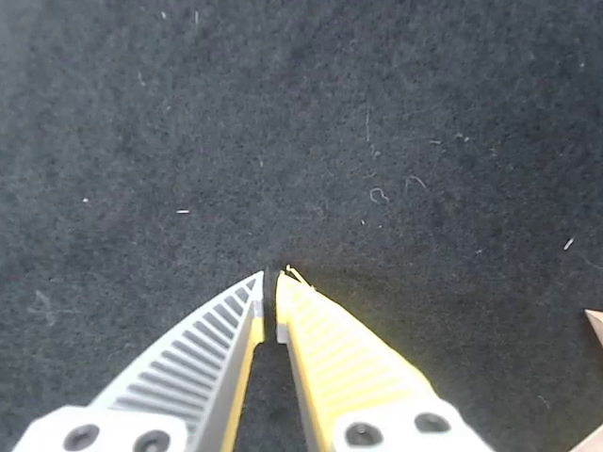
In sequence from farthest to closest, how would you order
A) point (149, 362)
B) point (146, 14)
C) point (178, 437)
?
point (146, 14) → point (149, 362) → point (178, 437)

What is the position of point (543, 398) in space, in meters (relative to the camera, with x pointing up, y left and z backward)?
(-0.058, -0.082, -0.140)

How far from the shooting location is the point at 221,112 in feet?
0.396

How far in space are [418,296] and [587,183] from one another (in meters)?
0.060

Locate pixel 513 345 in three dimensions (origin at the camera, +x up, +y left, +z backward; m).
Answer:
(-0.039, -0.071, -0.136)

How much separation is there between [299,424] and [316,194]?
0.076 m

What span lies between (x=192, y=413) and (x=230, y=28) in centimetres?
9.5

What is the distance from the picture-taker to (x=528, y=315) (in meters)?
0.134

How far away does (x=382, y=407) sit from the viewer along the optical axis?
76 millimetres

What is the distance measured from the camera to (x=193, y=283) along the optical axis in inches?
5.12

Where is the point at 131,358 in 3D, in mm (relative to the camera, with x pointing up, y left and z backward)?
(-43, 50, -135)

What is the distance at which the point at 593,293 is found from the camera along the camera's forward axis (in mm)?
134

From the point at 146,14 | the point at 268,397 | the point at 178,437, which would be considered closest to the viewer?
the point at 178,437

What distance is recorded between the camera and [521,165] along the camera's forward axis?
125 millimetres

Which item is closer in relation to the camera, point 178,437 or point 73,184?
point 178,437

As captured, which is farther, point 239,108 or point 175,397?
point 239,108

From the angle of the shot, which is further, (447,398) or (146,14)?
(447,398)

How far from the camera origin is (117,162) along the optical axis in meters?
0.123

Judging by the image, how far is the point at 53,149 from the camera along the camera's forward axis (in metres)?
0.122

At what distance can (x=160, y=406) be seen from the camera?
8.2cm

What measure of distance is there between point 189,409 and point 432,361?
0.279 ft

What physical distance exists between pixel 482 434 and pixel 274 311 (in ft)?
0.268

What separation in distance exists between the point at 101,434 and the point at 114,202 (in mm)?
71
